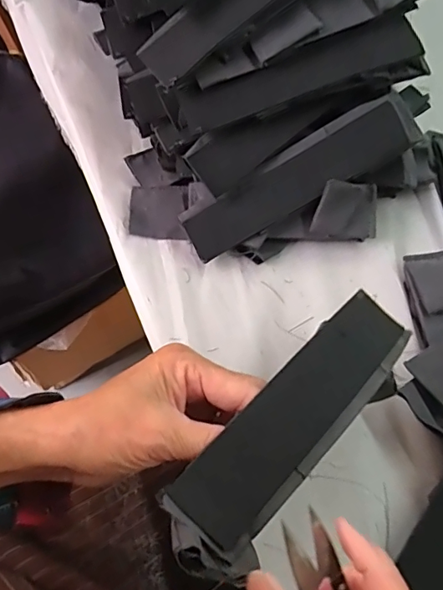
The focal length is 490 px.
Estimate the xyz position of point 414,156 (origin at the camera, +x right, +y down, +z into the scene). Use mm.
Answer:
(164, -117, 422)

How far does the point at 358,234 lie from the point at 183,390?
0.221m

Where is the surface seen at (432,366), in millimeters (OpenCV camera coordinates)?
(141, 48, 328)

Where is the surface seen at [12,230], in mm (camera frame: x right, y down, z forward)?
(-336, -103, 799)

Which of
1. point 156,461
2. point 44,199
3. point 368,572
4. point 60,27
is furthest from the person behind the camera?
point 44,199

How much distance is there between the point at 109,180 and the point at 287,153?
15.7cm

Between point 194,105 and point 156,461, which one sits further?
point 194,105

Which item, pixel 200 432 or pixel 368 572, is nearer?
pixel 368 572

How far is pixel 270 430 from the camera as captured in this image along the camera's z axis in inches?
9.57

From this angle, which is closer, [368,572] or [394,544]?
[368,572]

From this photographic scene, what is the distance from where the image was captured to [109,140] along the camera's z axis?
1.494 feet

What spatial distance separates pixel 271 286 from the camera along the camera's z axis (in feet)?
1.289

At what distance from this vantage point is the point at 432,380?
32.3 cm

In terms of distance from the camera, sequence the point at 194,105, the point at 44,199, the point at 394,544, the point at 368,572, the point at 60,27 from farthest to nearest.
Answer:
the point at 44,199
the point at 60,27
the point at 194,105
the point at 394,544
the point at 368,572

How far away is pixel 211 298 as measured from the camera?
38.6cm

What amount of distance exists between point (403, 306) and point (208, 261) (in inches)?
6.19

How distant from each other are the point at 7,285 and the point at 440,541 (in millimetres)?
666

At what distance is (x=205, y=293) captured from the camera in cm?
38.8

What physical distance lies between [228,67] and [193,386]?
248mm

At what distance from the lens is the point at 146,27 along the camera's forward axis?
388 millimetres

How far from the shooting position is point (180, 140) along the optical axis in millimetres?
404

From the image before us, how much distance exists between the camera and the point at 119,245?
41.3cm

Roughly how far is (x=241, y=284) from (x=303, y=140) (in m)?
0.123
